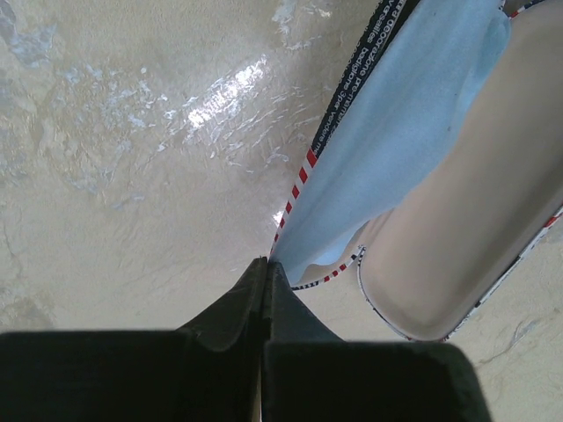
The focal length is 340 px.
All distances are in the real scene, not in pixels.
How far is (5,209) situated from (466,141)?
28.7 centimetres

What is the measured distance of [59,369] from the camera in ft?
0.102

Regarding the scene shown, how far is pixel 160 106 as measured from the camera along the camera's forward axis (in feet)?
0.603

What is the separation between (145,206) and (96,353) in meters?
0.195

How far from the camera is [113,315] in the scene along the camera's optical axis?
26.1 cm

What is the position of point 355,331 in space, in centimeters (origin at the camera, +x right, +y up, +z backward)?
(4.7, -8.0, -23.2)

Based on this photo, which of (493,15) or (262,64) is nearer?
(493,15)

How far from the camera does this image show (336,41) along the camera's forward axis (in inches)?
6.20

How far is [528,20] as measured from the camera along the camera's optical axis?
136 millimetres

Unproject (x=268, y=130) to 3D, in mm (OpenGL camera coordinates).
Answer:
(-10, 44, -181)

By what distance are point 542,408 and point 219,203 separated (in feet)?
0.858

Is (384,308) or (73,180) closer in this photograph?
(384,308)

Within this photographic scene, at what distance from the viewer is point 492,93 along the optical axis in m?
0.149

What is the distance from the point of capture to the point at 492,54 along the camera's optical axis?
137 mm

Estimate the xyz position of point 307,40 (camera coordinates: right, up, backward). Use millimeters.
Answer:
(9, 81, -159)

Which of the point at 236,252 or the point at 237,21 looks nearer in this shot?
the point at 237,21

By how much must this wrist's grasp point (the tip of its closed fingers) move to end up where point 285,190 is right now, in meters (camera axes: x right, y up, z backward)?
(0.007, 0.038, -0.046)

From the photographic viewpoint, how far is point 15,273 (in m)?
0.258

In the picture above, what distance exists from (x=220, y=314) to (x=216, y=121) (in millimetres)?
122

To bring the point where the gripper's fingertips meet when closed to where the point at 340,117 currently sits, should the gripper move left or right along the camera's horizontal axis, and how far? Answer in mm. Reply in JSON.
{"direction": "right", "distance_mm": 28}

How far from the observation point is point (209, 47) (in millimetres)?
167

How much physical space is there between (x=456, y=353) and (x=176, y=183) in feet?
0.627

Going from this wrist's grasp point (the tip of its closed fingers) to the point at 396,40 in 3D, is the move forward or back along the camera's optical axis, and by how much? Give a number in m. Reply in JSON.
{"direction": "back", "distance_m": 0.033}

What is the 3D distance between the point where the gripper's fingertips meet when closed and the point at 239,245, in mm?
71

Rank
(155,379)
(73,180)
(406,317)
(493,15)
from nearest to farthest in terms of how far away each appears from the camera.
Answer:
(155,379)
(493,15)
(406,317)
(73,180)

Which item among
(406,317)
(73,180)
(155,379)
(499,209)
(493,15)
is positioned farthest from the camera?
(73,180)

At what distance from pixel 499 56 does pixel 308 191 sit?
0.319 feet
